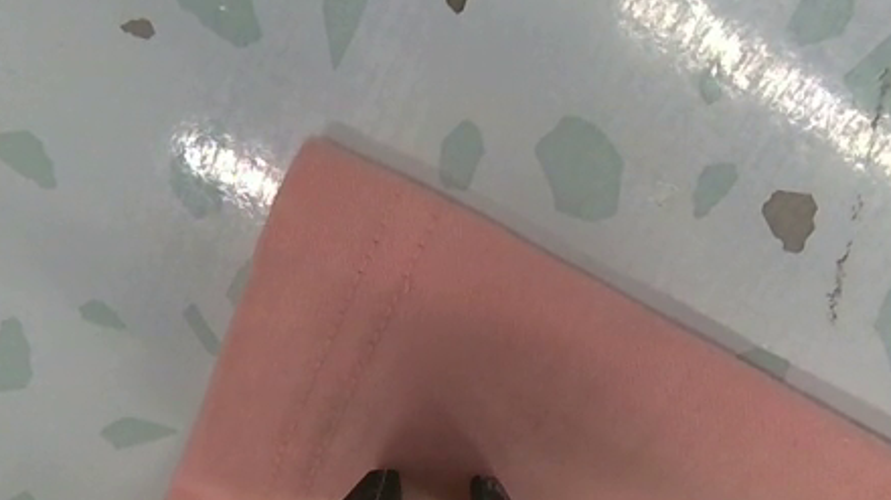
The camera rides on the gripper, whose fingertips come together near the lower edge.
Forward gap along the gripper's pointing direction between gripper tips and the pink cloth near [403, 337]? 1.9 cm.
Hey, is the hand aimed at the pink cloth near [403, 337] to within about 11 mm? No
